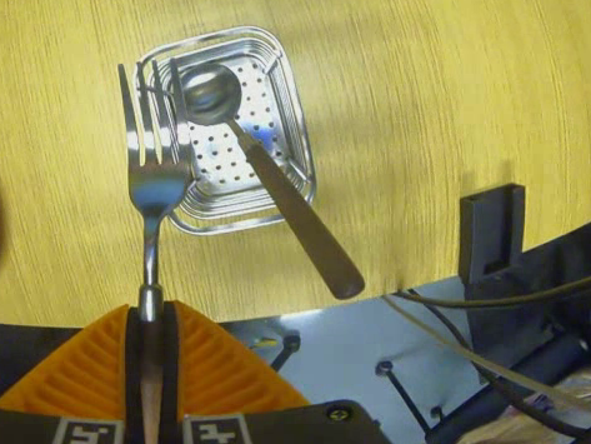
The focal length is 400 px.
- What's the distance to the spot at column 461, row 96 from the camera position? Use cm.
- 28.2 centimetres from the camera.
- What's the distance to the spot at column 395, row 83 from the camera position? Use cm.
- 27.4 centimetres from the camera.
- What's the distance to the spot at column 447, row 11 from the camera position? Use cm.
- 26.4 centimetres from the camera.
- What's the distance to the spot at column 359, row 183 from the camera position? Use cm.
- 28.9 centimetres from the camera.
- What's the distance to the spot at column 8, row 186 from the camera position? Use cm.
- 26.7 centimetres from the camera.
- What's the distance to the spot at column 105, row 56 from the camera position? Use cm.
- 24.7 centimetres from the camera.
